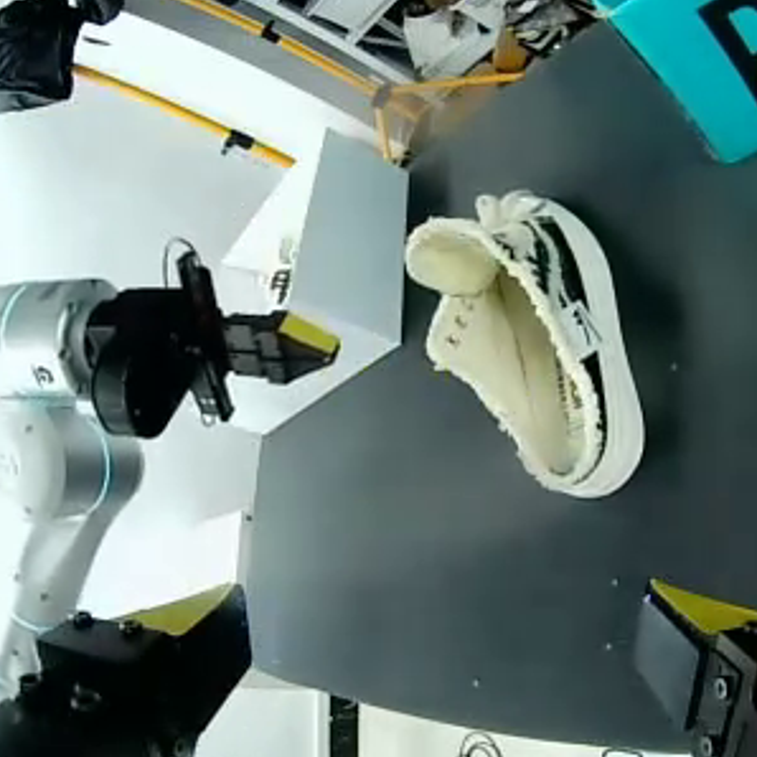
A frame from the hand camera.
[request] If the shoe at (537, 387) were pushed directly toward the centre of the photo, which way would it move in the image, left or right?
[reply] left
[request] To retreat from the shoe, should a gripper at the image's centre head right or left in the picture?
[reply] left
